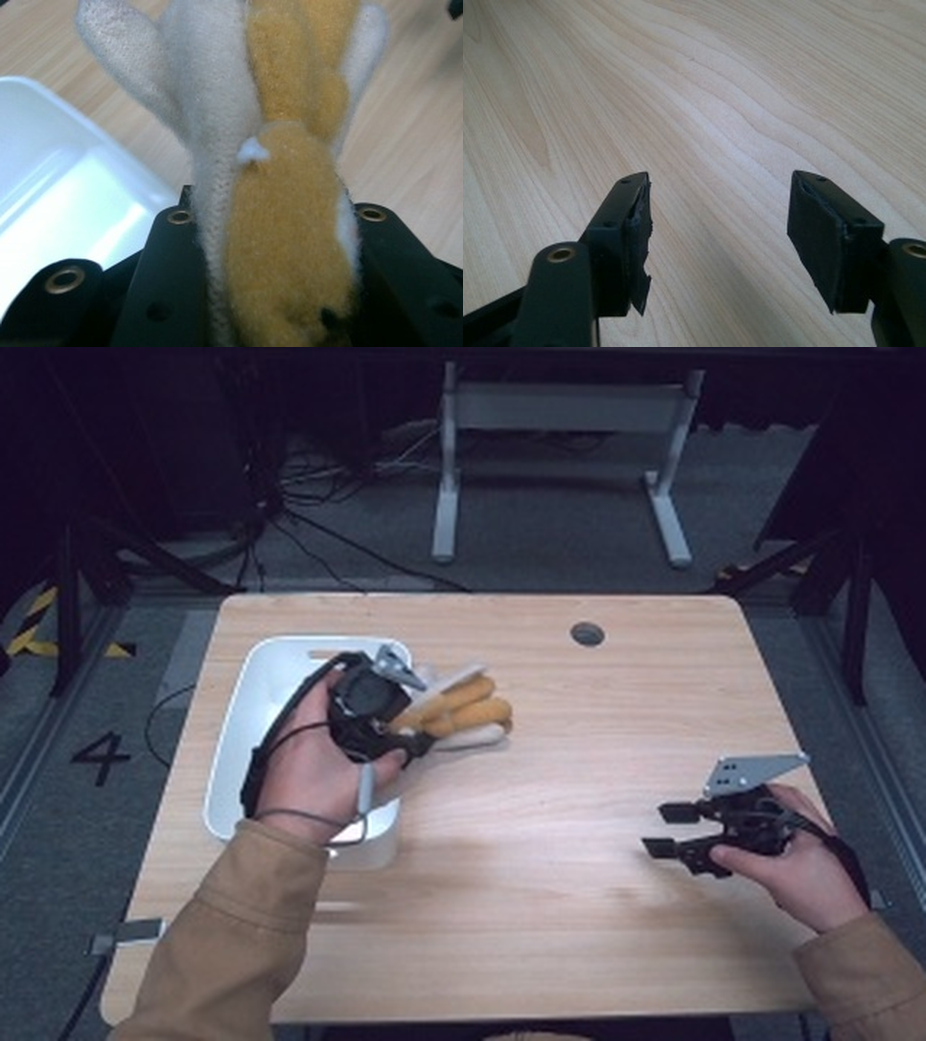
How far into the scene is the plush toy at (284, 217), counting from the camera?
0.067 meters
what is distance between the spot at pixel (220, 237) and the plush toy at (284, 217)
0.015 meters
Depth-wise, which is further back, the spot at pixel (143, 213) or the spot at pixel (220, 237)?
the spot at pixel (143, 213)
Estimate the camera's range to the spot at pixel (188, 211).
0.085 meters
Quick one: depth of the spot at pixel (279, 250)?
0.065 meters
